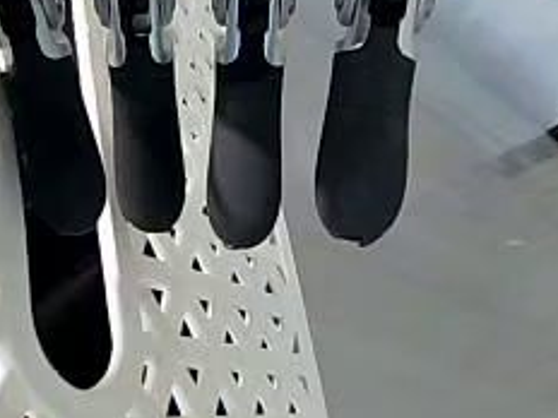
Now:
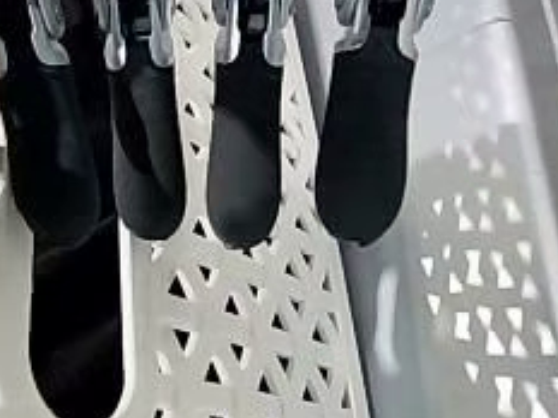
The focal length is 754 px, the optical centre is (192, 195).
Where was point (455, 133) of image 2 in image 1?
hidden
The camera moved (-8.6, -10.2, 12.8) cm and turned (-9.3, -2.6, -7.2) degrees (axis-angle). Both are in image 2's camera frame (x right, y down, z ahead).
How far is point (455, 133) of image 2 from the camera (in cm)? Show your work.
Same point in image 1: hidden, so can't triangulate
Depth by eye ≈ 22.5 cm
